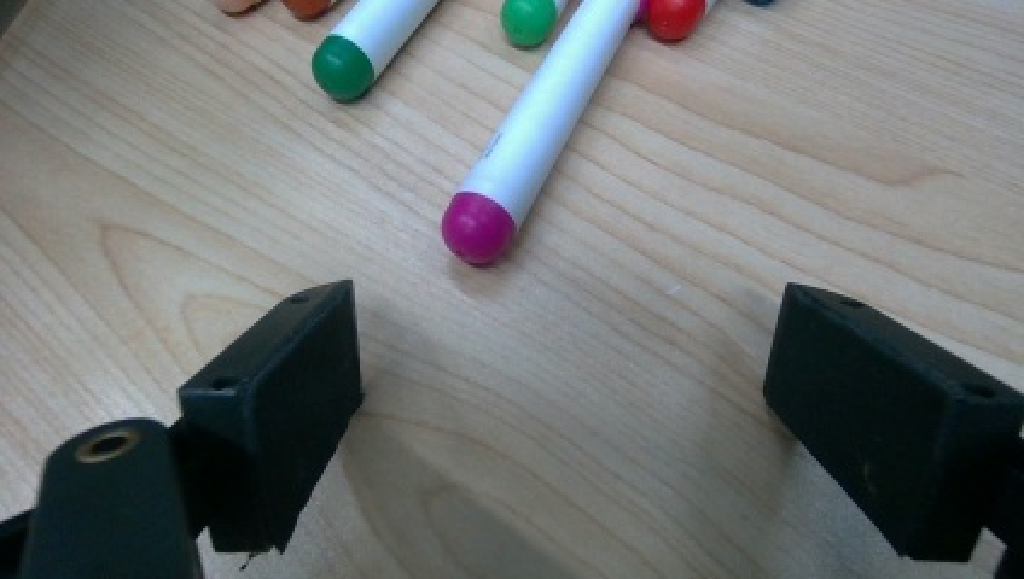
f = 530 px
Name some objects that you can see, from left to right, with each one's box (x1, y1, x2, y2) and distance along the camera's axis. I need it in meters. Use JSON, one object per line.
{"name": "white marker with green tip", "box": [312, 0, 440, 101], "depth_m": 0.131}
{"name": "white marker with purple tip", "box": [442, 0, 640, 265], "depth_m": 0.109}

